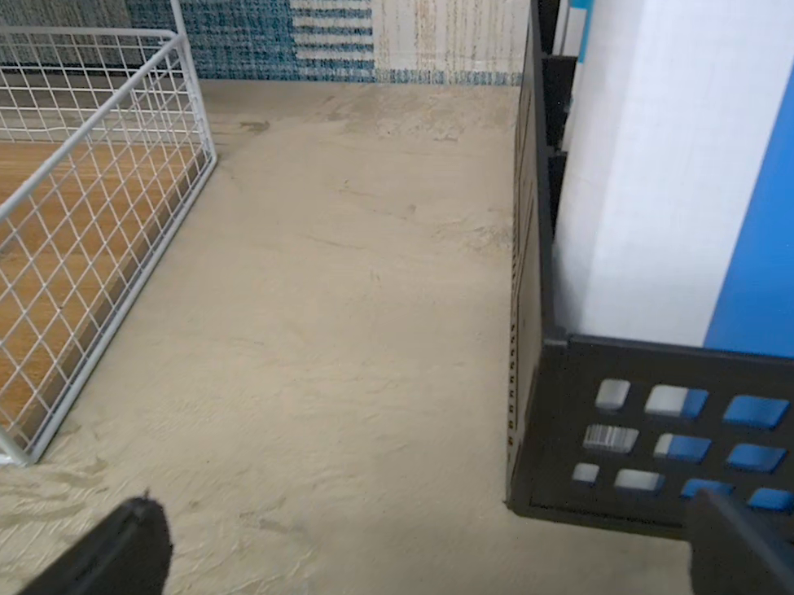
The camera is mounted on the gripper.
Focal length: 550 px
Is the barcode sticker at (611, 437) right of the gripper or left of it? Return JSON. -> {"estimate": "right"}
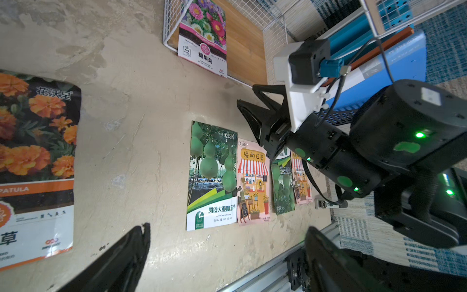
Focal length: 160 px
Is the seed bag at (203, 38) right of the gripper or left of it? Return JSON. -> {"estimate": "left"}
